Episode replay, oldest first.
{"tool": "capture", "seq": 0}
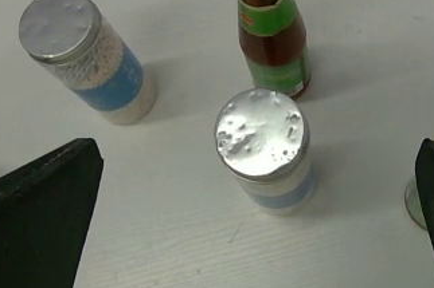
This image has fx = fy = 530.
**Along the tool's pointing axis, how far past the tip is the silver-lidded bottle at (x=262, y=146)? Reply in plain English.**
That'd be 9.5 cm.

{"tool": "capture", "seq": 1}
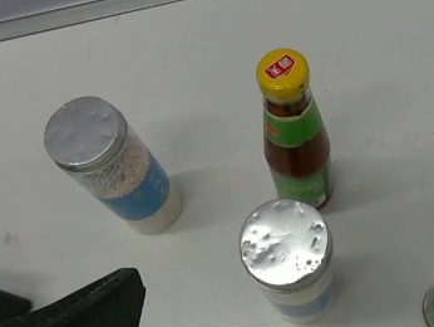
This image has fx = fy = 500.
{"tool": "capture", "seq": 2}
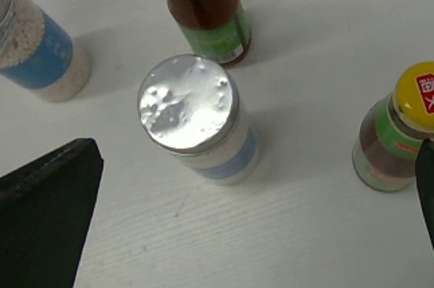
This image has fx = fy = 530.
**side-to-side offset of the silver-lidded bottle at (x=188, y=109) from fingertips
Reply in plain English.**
Best guess: 3.8 cm left.

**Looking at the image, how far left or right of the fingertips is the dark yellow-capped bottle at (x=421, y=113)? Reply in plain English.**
I'd say 7.6 cm right.

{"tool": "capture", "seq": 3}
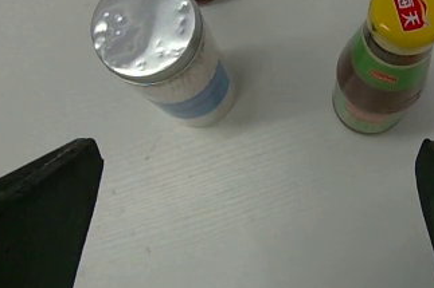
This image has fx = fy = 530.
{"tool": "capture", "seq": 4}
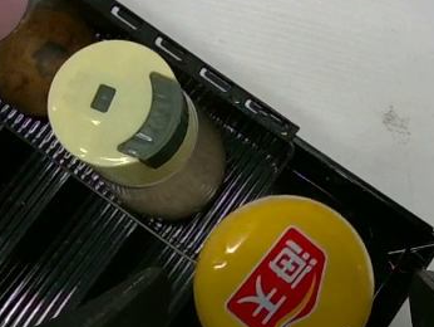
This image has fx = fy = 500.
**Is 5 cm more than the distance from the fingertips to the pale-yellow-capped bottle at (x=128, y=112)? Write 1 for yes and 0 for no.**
0

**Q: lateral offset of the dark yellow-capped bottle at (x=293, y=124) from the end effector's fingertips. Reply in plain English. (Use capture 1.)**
Probably 0.4 cm right.

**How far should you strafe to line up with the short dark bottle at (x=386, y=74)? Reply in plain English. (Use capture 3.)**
6.3 cm right, approximately.

